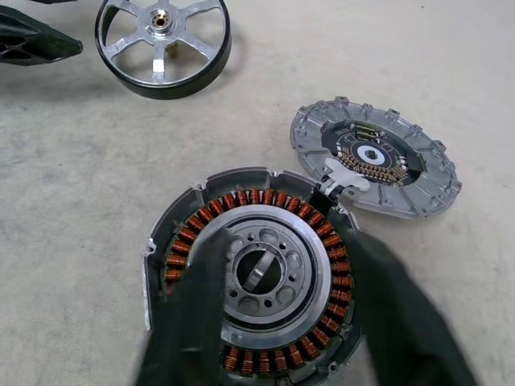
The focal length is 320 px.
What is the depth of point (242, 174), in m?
0.147
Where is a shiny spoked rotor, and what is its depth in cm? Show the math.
Location: (162, 22)
Endpoints: (98, 49), (229, 49)
Apparent size = 229 - 98 = 131 px
Real size ≈ 7.9 cm
Depth = focal length · real size / apparent size = 320 · 7.9 / 131 = 19.3 cm
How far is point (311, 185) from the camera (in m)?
0.145
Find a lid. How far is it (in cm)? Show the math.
Location: (367, 154)
Endpoints: (290, 136), (457, 179)
Apparent size = √((457 - 290)² + (179 - 136)²) = 172 px
Real size ≈ 9.0 cm
Depth = focal length · real size / apparent size = 320 · 9.0 / 172 = 16.7 cm
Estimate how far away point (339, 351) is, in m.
0.118
